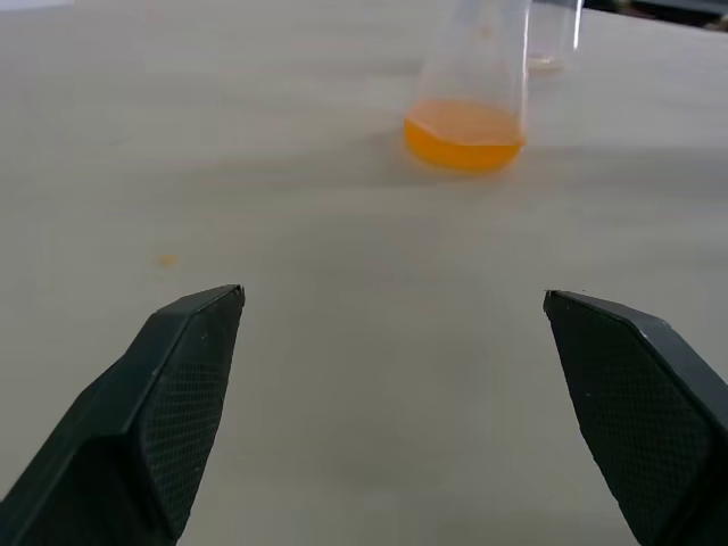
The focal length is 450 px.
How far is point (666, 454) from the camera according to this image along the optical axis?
0.064 m

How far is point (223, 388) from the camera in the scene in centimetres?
8.8

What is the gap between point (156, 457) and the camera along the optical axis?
6.1cm

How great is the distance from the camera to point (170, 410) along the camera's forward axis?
0.064 meters

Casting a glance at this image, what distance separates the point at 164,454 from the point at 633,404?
7.1 cm

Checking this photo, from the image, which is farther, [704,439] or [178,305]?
[178,305]

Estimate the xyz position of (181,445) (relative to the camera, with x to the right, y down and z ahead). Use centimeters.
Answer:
(-2.8, 2.6, 6.8)

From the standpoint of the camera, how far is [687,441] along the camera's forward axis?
0.060 meters

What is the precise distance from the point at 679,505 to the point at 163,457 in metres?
0.072

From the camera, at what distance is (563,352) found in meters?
0.094

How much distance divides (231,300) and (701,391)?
82 mm

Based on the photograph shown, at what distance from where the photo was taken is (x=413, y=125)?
0.309 m

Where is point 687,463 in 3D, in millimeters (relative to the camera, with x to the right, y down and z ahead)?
(44, 26, 60)

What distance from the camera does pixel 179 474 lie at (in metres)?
0.067

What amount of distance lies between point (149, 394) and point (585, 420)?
76 millimetres

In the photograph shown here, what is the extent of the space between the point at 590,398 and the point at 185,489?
72 millimetres

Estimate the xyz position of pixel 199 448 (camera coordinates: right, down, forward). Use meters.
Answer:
(-0.027, 0.029, 0.074)

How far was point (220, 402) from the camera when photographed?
3.36 inches
